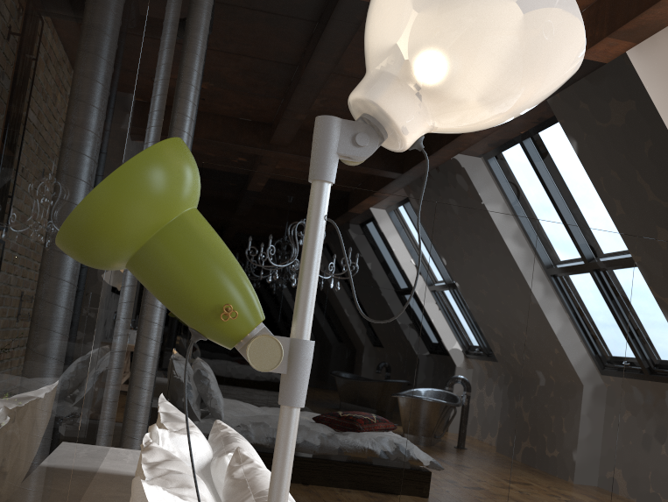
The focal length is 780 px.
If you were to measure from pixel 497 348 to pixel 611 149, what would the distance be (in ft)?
4.81

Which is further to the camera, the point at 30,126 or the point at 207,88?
the point at 207,88

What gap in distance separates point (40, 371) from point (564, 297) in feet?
13.1

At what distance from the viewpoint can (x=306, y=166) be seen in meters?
4.56

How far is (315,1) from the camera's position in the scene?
4.67 metres

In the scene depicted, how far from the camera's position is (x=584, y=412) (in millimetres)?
4760

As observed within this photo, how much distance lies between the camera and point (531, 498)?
15.2 ft

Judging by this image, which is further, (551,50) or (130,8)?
(130,8)

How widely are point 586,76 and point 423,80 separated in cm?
446

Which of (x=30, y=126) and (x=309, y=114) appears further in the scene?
(x=309, y=114)

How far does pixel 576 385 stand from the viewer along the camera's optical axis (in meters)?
4.77

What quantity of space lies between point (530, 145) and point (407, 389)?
1.68 m

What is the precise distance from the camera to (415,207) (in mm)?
4670

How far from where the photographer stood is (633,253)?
16.1 feet

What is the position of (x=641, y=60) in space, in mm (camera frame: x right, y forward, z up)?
(1925, 4952, 1190)

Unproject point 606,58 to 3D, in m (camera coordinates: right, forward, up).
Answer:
(1.70, 4.93, 1.20)

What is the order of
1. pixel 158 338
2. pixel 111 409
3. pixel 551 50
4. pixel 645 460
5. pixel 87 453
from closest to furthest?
pixel 551 50 → pixel 87 453 → pixel 111 409 → pixel 158 338 → pixel 645 460

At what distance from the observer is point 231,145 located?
449 cm

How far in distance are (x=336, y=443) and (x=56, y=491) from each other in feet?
9.31

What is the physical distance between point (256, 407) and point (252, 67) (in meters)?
1.97

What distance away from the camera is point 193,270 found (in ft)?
2.68

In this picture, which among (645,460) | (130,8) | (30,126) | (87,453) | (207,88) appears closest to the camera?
(30,126)

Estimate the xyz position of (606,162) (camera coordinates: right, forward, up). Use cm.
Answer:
(171, 494, 55)
